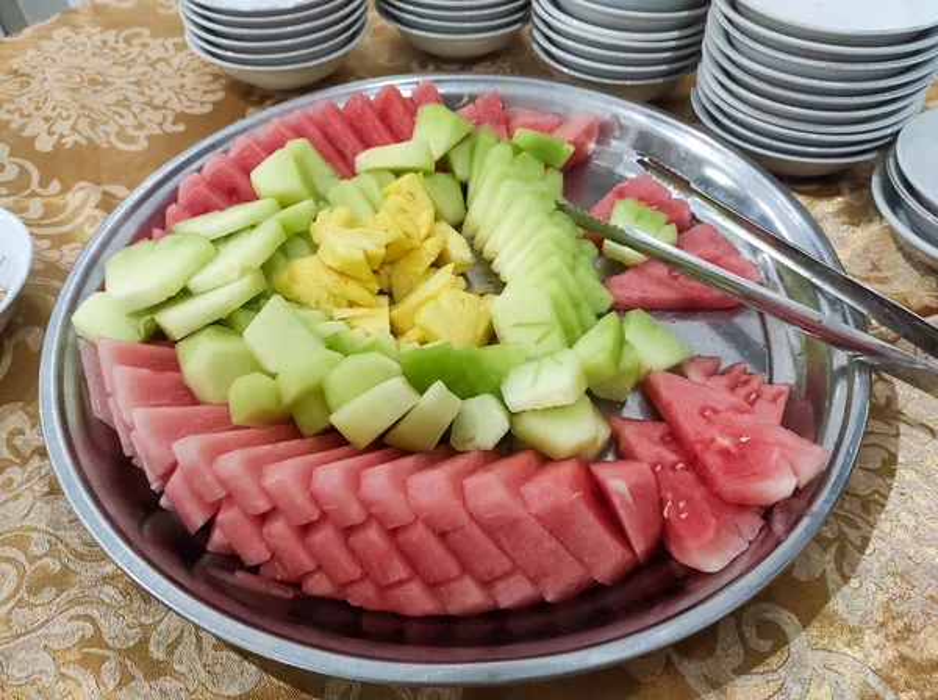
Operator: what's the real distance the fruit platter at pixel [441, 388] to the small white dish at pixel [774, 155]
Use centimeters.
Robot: about 36.0cm
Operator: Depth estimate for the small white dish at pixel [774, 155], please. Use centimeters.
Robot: about 78.2cm
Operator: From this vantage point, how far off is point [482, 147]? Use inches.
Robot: about 29.9in
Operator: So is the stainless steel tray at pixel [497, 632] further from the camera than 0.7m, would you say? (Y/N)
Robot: N
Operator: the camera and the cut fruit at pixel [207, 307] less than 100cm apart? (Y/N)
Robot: Y
